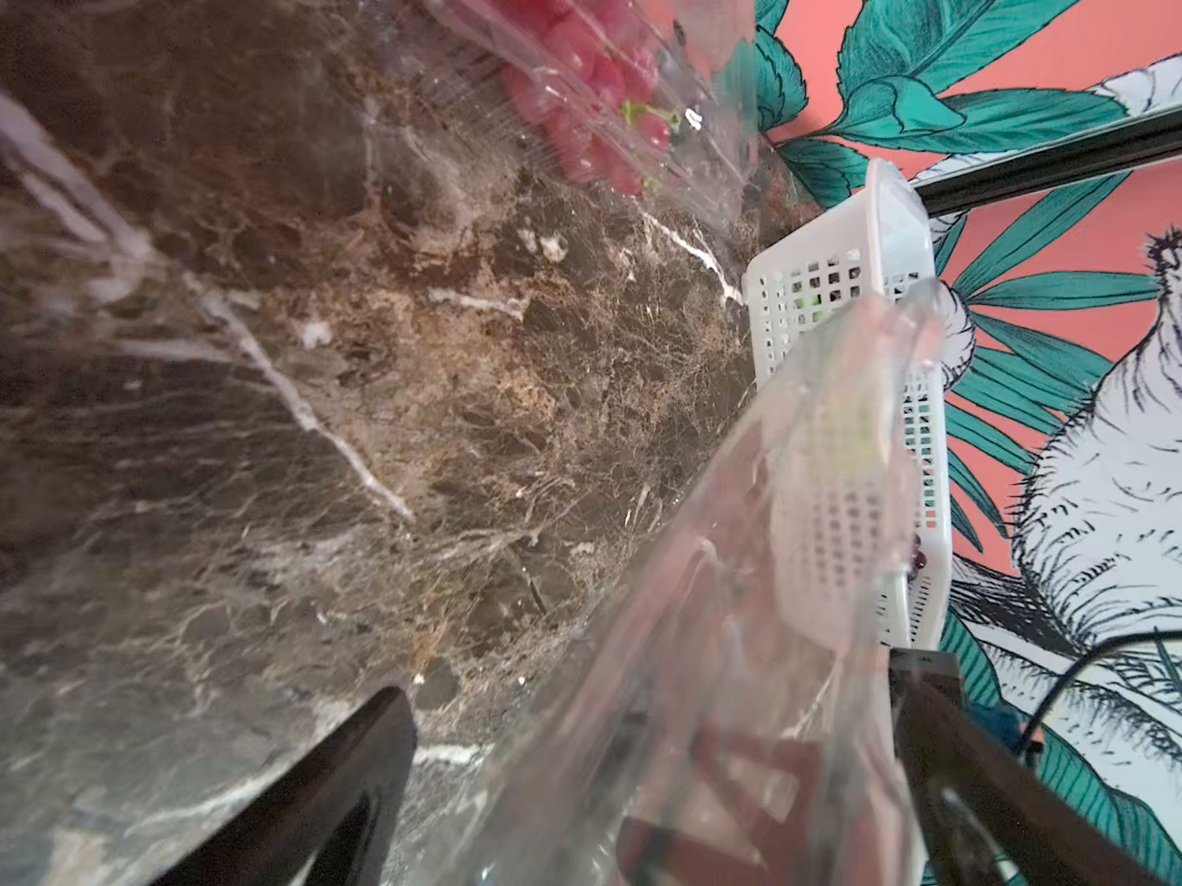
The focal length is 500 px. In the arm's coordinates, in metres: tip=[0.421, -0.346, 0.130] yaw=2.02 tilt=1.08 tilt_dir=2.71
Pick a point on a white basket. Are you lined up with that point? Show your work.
White basket: pixel (866, 247)
Spot straight below the gripper: (367, 628)
Error right in the picture ≈ 0.226 m
Error up in the picture ≈ 0.176 m
Picture right, in the arm's axes = (cos(yaw), sin(yaw)) = (cos(2.02), sin(2.02)) = (-0.434, 0.901)
Picture up, in the arm's axes = (-sin(yaw), cos(yaw)) = (-0.901, -0.434)
Move = error right × picture right + error up × picture up = 0.226 × (-0.434, 0.901) + 0.176 × (-0.901, -0.434) = (-0.257, 0.127) m
Goal = tip + move = (0.421, -0.346) + (-0.257, 0.127) = (0.164, -0.219) m
Length of the move = √((-0.257)² + 0.127²) = 0.287 m
Lined up (within 0.02 m)? 0.287 ≥ 0.02, so no
